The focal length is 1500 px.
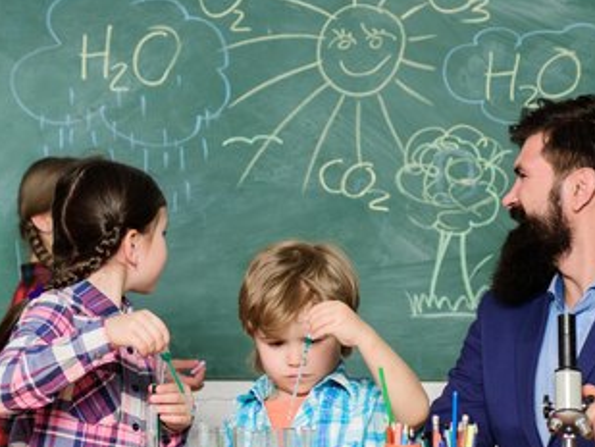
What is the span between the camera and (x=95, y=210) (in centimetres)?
271

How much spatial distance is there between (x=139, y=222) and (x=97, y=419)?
366mm

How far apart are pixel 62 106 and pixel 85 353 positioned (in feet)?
5.44

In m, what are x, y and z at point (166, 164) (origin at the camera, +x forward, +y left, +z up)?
(3.89, 0.34, 0.15)

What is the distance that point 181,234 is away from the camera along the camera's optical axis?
12.7 ft

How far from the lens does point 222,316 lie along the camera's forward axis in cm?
384

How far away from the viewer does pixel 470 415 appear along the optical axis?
2.73 metres

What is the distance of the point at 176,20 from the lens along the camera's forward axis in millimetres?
3922

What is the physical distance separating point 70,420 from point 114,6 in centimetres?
157

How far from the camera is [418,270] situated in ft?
12.7

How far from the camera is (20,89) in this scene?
12.8 ft

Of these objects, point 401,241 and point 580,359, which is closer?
point 580,359

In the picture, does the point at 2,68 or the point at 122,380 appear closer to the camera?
the point at 122,380

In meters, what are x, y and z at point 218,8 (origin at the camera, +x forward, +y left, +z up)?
(3.92, 0.21, 0.56)

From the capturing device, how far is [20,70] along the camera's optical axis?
3.92 meters

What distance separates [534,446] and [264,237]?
1.45 meters

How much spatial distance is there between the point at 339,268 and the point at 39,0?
1.58 meters

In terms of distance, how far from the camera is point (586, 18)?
3.91 meters

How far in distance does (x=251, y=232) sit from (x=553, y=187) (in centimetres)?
129

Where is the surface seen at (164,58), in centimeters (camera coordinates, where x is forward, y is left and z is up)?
(391, 35, 43)

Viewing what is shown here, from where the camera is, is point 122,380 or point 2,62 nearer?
point 122,380
